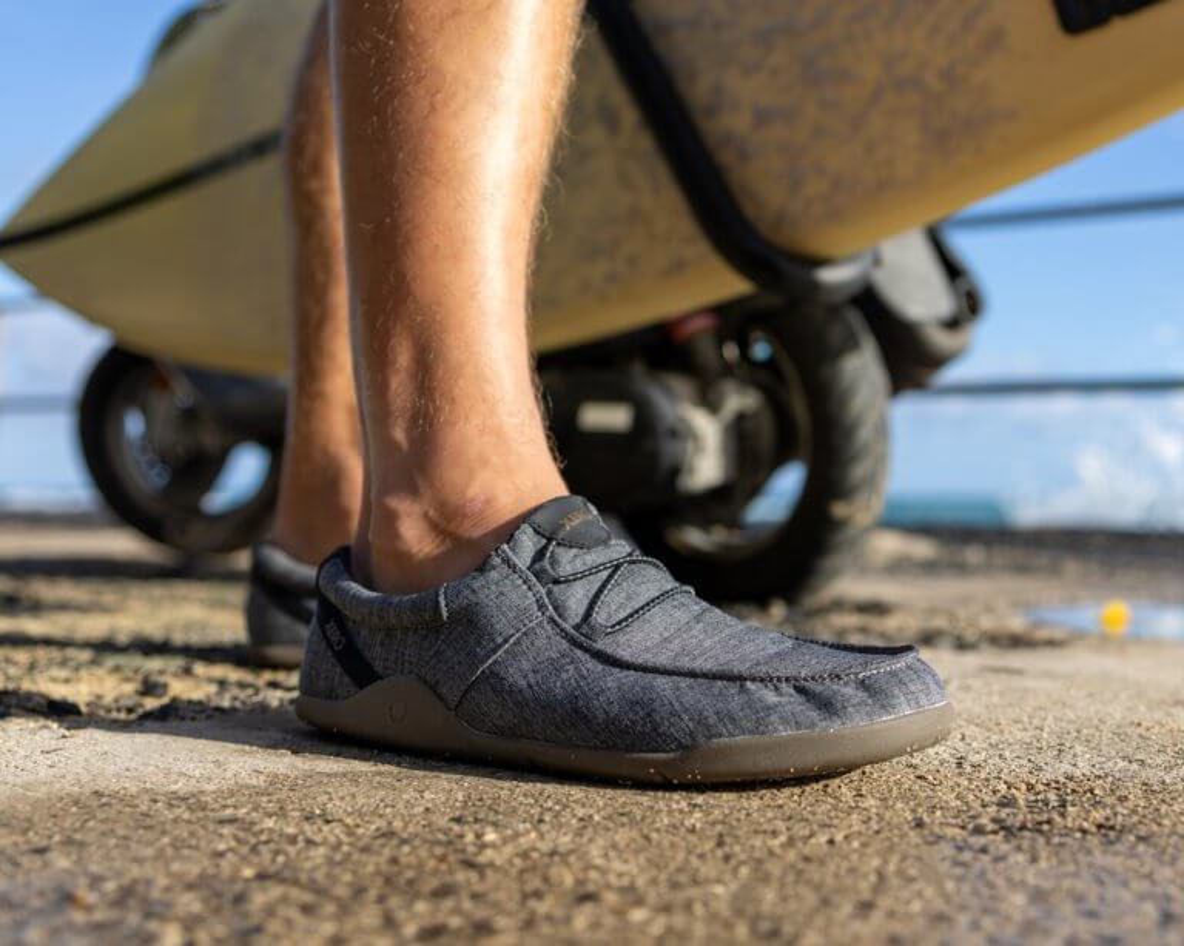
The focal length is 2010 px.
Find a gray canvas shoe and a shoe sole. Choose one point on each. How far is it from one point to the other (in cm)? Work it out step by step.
Gray canvas shoe: at (602, 672), depth ≈ 93.2 cm
Shoe sole: at (699, 764), depth ≈ 90.6 cm
Offset across the image ≈ 5.8 cm
Depth offset = 93.2 − 90.6 = 2.6 cm
Straight-line distance = √(offset across the image² + depth offset²) = √(5.8² + 2.6²) = 6.4 cm
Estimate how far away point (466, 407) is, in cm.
97.9
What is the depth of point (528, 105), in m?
1.016
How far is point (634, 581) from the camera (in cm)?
97.8
